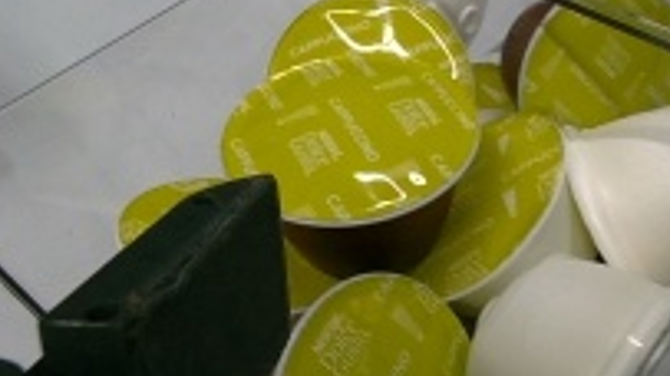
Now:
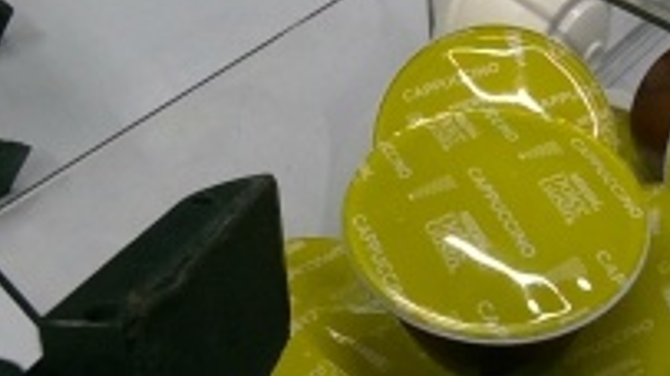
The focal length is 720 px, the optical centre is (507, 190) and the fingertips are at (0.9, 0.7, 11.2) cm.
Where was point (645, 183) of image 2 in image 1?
[490, 109]
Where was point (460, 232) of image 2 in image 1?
[317, 145]
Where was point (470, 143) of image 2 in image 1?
[334, 80]
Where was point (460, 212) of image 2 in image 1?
[319, 131]
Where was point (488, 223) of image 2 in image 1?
[341, 138]
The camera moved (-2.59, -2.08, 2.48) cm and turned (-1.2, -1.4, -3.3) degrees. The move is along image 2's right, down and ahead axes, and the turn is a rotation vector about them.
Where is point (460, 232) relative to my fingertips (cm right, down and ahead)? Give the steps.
Same point in image 1: (317, 145)
Lens distortion: small
Corrected for the turn = (317, 145) rotated by (1.2, 1.4, 3.3) degrees = (339, 120)
Shift in x = 339 - 460 = -121 px
Pixels from centre = 339 - 507 = -168 px
Depth = (focal length * move right - pixels from centre * move ahead) / shift = (720 * (-2.59) - (-168) * 2.48) / (-121) = (-1864.8 - (-416.64)) / (-121) = -1448.16 / (-121) = 12.0 cm
Right of the camera = (x - centre x) * depth / focal length = (460 - 507) * 12.0 / 720 = -0.8 cm
Down from the camera = (y - centre y) * depth / focal length = (232 - 190) * 12.0 / 720 = 0.7 cm
From the fingertips = (right, down, depth) - fingertips = (-0.8, 0.7, 12.0) - (0.9, 0.7, 11.2) = (-1.7, 0.0, 0.8) cm
Would closing now pinch that exact spot? maybe
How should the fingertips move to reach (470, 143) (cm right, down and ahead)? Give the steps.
Same point in image 1: (334, 80)
Lens distortion: small
Corrected for the turn = (334, 80) rotated by (1.2, 1.4, 3.3) degrees = (359, 56)
Shift in x = 359 - 470 = -111 px
Pixels from centre = 359 - 507 = -148 px
Depth = (focal length * move right - pixels from centre * move ahead) / shift = (720 * (-2.59) - (-148) * 2.48) / (-111) = (-1864.8 - (-367.04)) / (-111) = -1497.76 / (-111) = 13.5 cm
Right of the camera = (x - centre x) * depth / focal length = (470 - 507) * 13.5 / 720 = -0.7 cm
Down from the camera = (y - centre y) * depth / focal length = (143 - 190) * 13.5 / 720 = -0.9 cm
From the fingertips = (right, down, depth) - fingertips = (-0.7, -0.9, 13.5) - (0.9, 0.7, 11.2) = (-1.6, -1.6, 2.3) cm
Would closing now pinch that exact spot? no
